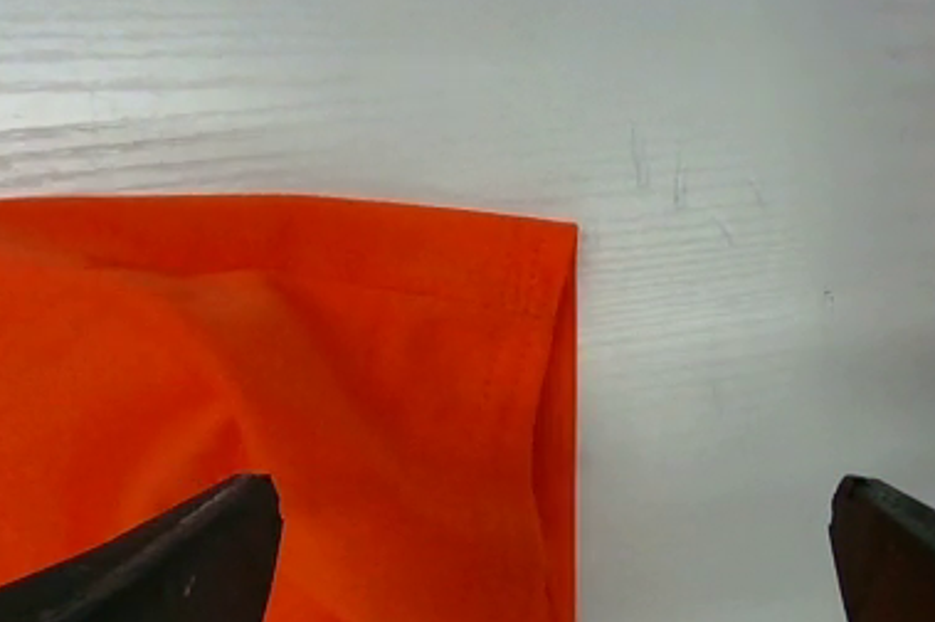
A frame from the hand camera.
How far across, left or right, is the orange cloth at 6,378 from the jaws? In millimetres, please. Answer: It's 124 millimetres left.
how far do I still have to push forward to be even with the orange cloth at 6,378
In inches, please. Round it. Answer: Estimated 2 inches.
